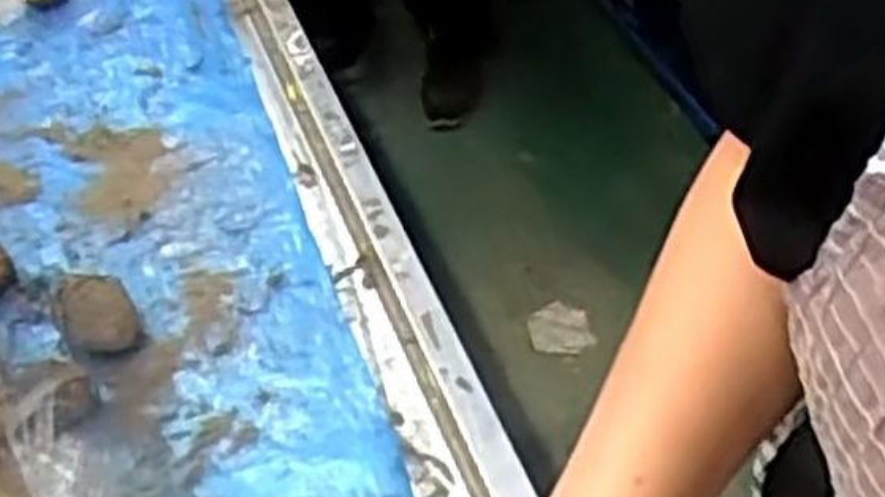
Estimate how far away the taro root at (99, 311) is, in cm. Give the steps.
Edge pixels: (56, 315), (140, 315)
Actual span ~ 4.8 cm
Span in pixels = 140 - 56 = 84 px
Focal length ~ 1160 px
Distance = focal length * actual span / span in pixels = 1160 * 4.8 / 84 = 66.3 cm
